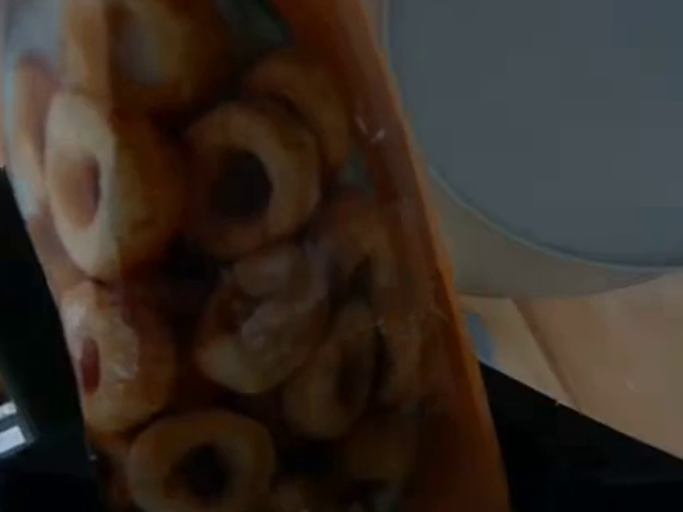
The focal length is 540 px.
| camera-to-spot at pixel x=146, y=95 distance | 6 cm |
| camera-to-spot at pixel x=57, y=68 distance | 6 cm |
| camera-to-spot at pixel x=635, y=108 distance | 29 cm |
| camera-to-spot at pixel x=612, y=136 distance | 30 cm |
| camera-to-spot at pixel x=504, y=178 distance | 32 cm |
